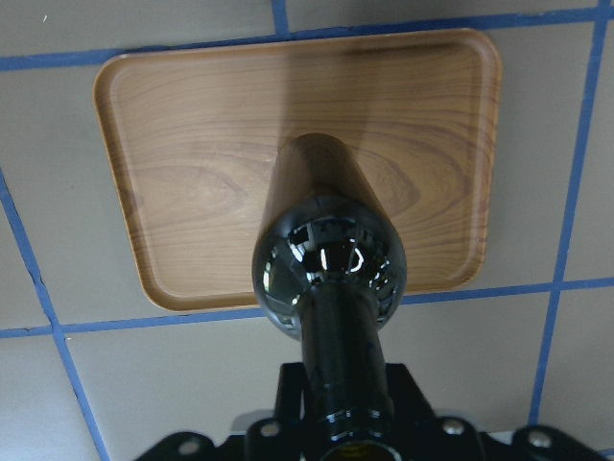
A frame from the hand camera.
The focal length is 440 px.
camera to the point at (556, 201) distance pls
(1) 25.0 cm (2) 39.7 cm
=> 2
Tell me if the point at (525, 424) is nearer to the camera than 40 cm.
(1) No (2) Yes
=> 1
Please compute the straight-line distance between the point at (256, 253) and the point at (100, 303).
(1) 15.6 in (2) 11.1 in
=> 2
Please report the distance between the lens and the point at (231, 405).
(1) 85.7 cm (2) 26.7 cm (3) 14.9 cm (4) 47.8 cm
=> 4
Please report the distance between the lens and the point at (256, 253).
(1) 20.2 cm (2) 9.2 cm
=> 1
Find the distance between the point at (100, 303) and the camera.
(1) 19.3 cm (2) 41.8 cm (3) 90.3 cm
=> 2
